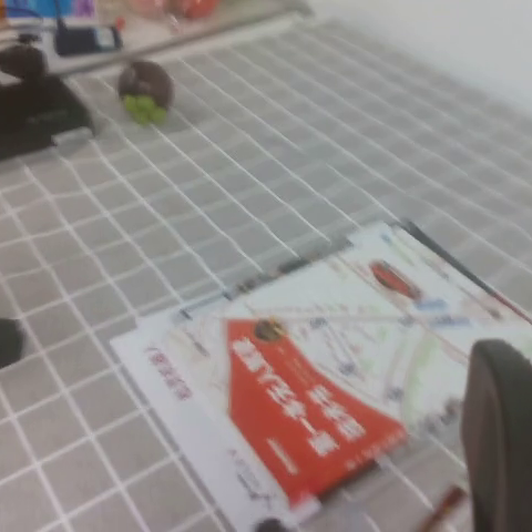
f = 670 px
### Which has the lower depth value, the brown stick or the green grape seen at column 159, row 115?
the brown stick

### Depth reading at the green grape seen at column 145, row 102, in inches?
31.2 in

